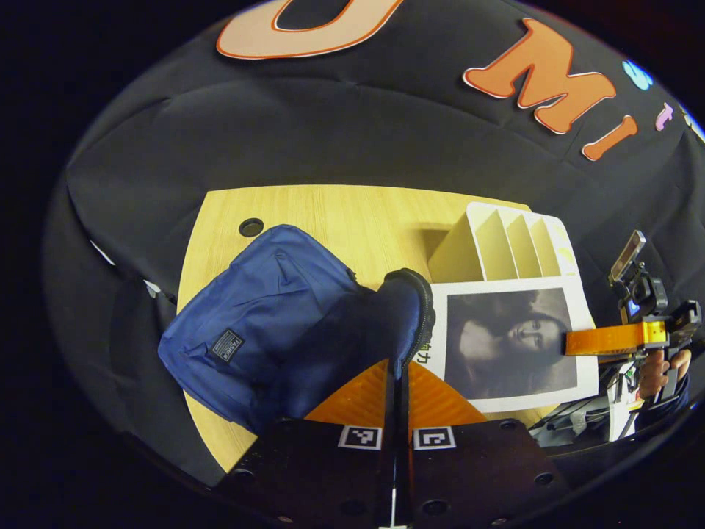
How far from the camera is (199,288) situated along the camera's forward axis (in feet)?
1.29

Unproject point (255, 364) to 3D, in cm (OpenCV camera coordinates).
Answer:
(-14.0, 15.4, 28.1)

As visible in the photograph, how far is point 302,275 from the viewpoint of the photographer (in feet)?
1.16

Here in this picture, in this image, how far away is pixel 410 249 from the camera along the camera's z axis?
1.785 feet

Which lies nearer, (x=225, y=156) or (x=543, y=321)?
(x=543, y=321)

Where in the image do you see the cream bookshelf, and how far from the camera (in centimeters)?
(503, 246), 37.5 centimeters

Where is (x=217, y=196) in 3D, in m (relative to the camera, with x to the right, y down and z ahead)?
(-0.368, -0.201, 0.528)

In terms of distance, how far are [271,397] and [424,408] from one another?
26.0 centimetres

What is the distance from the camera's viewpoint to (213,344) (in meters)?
0.27

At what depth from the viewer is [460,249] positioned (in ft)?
1.31

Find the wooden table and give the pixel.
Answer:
(333, 212)

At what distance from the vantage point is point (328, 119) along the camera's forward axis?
0.38 metres

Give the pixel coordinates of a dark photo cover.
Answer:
(510, 342)

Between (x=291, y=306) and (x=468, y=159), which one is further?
(x=468, y=159)

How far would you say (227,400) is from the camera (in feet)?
0.76

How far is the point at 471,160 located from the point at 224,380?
0.75m

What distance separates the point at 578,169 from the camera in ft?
1.60

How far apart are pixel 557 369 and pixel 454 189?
26.69 inches

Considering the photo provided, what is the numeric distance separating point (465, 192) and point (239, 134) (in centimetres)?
69.6

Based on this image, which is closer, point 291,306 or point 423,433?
point 423,433

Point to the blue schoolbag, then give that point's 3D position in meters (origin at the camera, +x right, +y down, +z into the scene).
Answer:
(269, 323), at (-0.121, 0.093, 0.312)
